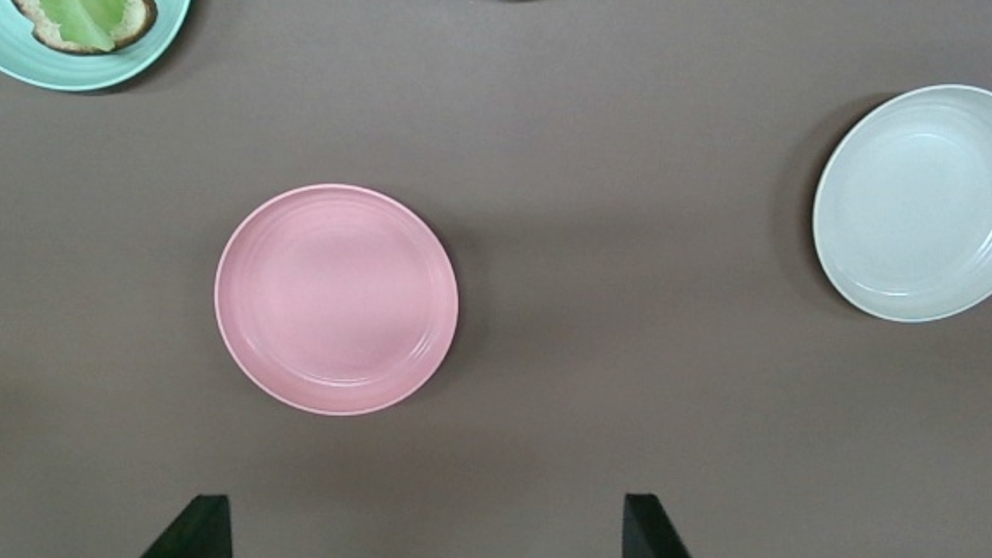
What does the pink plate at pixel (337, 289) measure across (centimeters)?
About 19.6 cm.
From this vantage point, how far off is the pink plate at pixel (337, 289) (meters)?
About 0.562 m.
